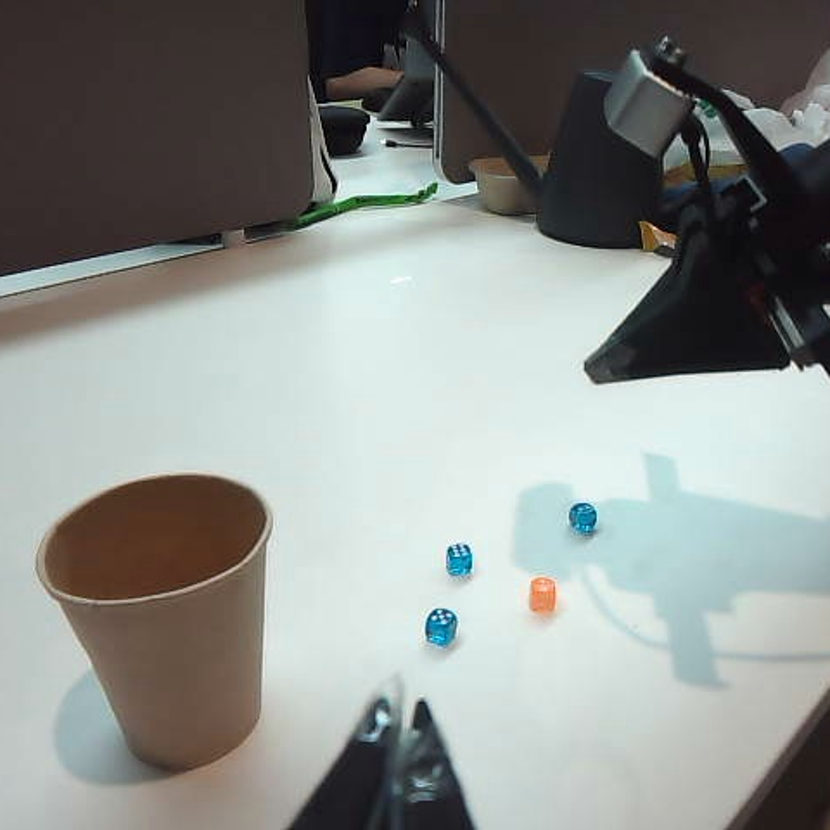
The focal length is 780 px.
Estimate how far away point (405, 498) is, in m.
0.460
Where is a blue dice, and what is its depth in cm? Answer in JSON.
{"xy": [443, 621], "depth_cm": 35.7}
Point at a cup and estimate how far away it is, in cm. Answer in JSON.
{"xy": [151, 569], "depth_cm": 31.1}
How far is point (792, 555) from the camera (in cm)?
42.8
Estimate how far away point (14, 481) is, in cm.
46.0
